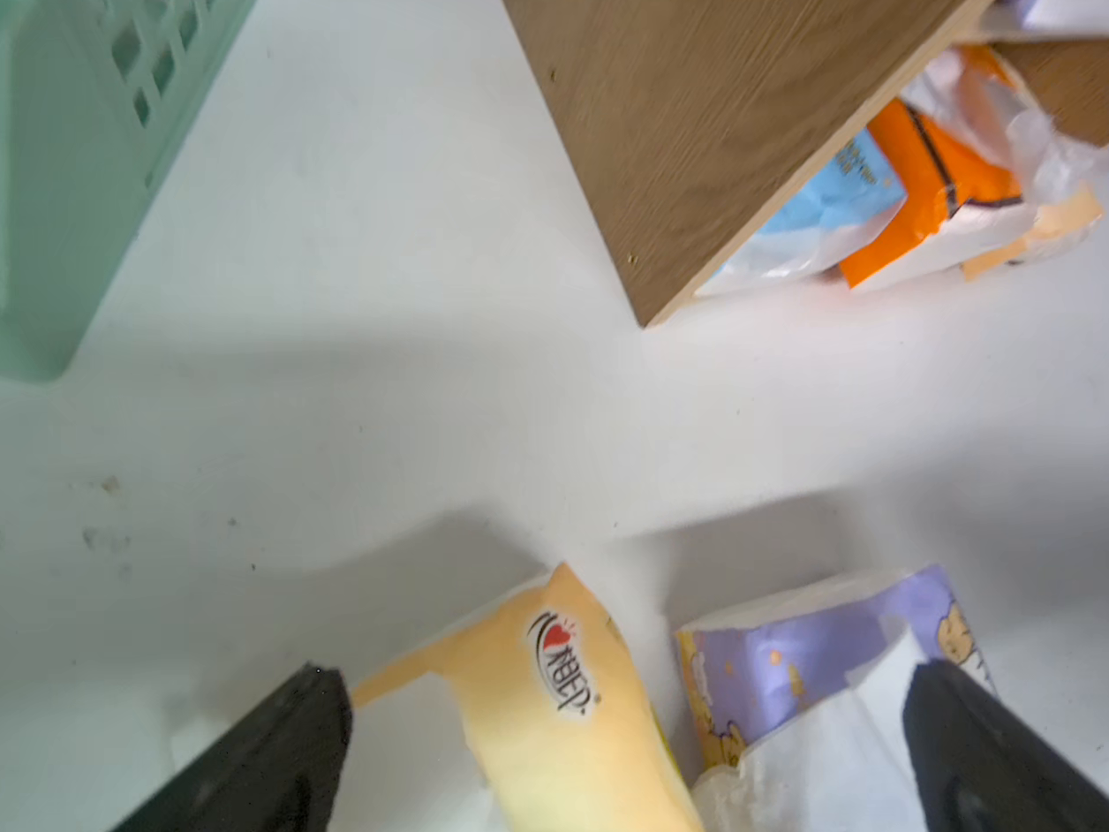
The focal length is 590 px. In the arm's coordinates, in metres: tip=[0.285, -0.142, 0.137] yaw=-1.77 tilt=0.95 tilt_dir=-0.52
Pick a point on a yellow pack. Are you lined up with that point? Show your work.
Yellow pack: at (581, 748)
Spot straight below the gripper: (513, 666)
Error right in the picture ~ 0.020 m
Error up in the picture ~ -0.019 m
Picture right, in the arm's axes = (cos(yaw), sin(yaw)) = (cos(-1.77), sin(-1.77)) = (-0.198, -0.980)
Picture up, in the arm's axes = (-sin(yaw), cos(yaw)) = (0.980, -0.198)
Move = error right * picture right + error up * picture up = 0.020 * (-0.198, -0.980) + (-0.019) * (0.980, -0.198) = (-0.023, -0.016) m
Target = tip + move = (0.285, -0.142) + (-0.023, -0.016) = (0.262, -0.158) m
Length of the move = sqrt((-0.023)**2 + (-0.016)**2) = 0.028 m
Lined up (within 0.02 m)? 0.028 >= 0.02, so no
